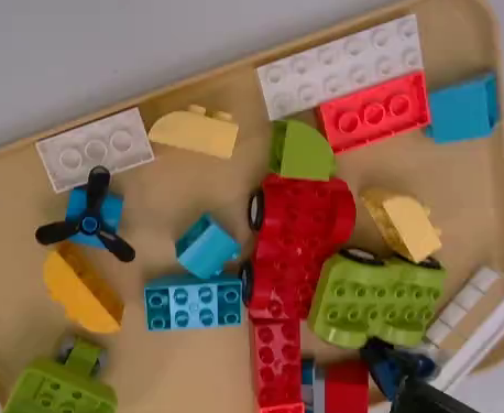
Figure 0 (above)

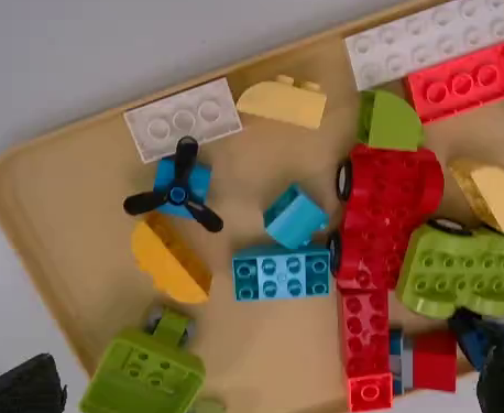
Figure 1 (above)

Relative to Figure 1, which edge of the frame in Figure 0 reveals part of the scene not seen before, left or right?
Right.
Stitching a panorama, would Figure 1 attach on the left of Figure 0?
Yes.
